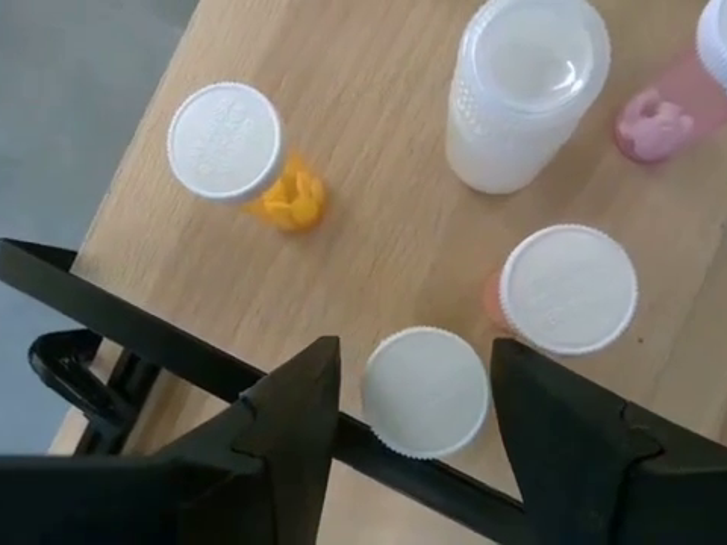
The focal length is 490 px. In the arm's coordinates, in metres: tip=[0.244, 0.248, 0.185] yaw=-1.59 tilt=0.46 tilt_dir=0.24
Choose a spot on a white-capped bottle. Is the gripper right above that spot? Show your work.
White-capped bottle: at (421, 389)
Spot straight below the gripper: (425, 362)
Offset right in the image ~ -0.001 m
Offset up in the image ~ -0.005 m
Image right, in the arm's axes = (cos(yaw), sin(yaw)) = (cos(-1.59), sin(-1.59)) = (-0.019, -1.000)
Image up, in the arm's axes = (-sin(yaw), cos(yaw)) = (1.000, -0.019)
Move = offset right * image right + offset up * image up = -0.001 * (-0.019, -1.000) + (-0.005) * (1.000, -0.019) = (-0.005, 0.001) m
Target = tip + move = (0.244, 0.248) + (-0.005, 0.001) = (0.239, 0.249) m
Distance to move = sqrt((-0.005)**2 + 0.001**2) = 0.005 m
Lined up (within 0.02 m)? 0.005 < 0.02, so yes
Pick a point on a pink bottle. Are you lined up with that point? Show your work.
Pink bottle: at (692, 100)
Spot straight below the gripper: (425, 362)
Offset right in the image ~ 0.067 m
Offset up in the image ~ 0.064 m
Image right, in the arm's axes = (cos(yaw), sin(yaw)) = (cos(-1.59), sin(-1.59)) = (-0.019, -1.000)
Image up, in the arm's axes = (-sin(yaw), cos(yaw)) = (1.000, -0.019)
Move = offset right * image right + offset up * image up = 0.067 * (-0.019, -1.000) + 0.064 * (1.000, -0.019) = (0.063, -0.068) m
Target = tip + move = (0.244, 0.248) + (0.063, -0.068) = (0.307, 0.180) m
Distance to move = sqrt(0.063**2 + (-0.068)**2) = 0.093 m
Lined up (within 0.02 m)? 0.093 >= 0.02, so no
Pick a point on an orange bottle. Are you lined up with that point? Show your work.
Orange bottle: at (240, 149)
Spot straight below the gripper: (425, 362)
Offset right in the image ~ -0.041 m
Offset up in the image ~ 0.047 m
Image right, in the arm's axes = (cos(yaw), sin(yaw)) = (cos(-1.59), sin(-1.59)) = (-0.019, -1.000)
Image up, in the arm's axes = (-sin(yaw), cos(yaw)) = (1.000, -0.019)
Move = offset right * image right + offset up * image up = -0.041 * (-0.019, -1.000) + 0.047 * (1.000, -0.019) = (0.048, 0.040) m
Target = tip + move = (0.244, 0.248) + (0.048, 0.040) = (0.292, 0.288) m
Distance to move = sqrt(0.048**2 + 0.040**2) = 0.062 m
Lined up (within 0.02 m)? 0.062 >= 0.02, so no
